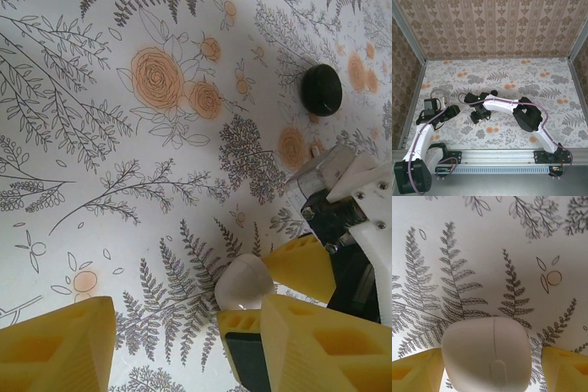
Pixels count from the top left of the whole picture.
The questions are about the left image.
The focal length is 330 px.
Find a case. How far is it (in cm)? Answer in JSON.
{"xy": [321, 89], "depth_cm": 29.7}
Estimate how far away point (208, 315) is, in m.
0.225
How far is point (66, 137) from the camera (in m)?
0.172
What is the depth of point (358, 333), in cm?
6.8
